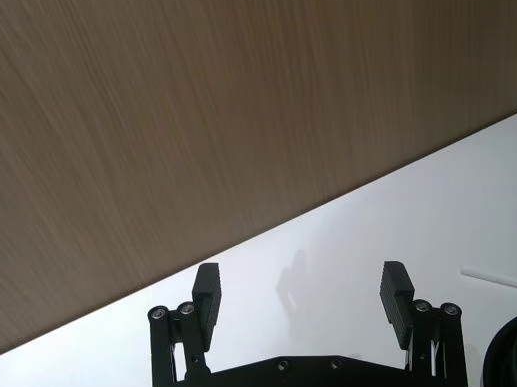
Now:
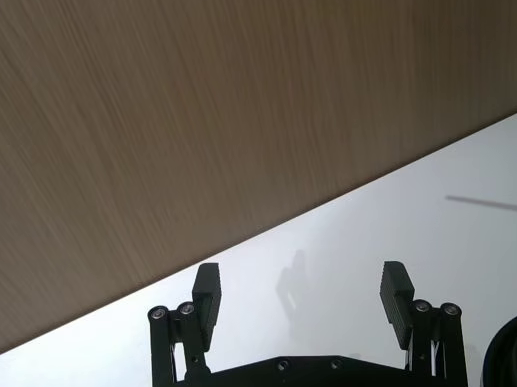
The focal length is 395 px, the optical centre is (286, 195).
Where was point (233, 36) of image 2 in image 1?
[233, 36]
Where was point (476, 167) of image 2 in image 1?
[476, 167]
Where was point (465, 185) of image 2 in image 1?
[465, 185]
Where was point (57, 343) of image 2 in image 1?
[57, 343]
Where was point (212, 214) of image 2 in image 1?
[212, 214]
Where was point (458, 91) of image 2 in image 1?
[458, 91]
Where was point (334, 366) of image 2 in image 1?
on the gripper
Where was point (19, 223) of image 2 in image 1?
[19, 222]
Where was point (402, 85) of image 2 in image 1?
[402, 85]
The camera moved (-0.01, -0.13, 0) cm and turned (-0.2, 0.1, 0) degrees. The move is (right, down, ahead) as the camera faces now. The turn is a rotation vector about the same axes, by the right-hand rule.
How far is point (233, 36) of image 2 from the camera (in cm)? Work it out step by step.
Same point in image 1: (233, 36)
Lens distortion: small
Without the rotation = (233, 36) rotated by (0.2, -0.1, 0) degrees = (232, 34)
Shift in y = 34 - 36 = -2 px, too small to triangulate
Depth by eye ≈ 33.6 cm
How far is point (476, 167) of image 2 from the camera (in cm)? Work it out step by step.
Same point in image 1: (476, 167)
Lens distortion: small
Without the rotation = (476, 167) rotated by (0.2, -0.1, 0) degrees = (475, 166)
Shift in x = 475 - 476 = -1 px, too small to triangulate
Depth by eye ≈ 44.1 cm
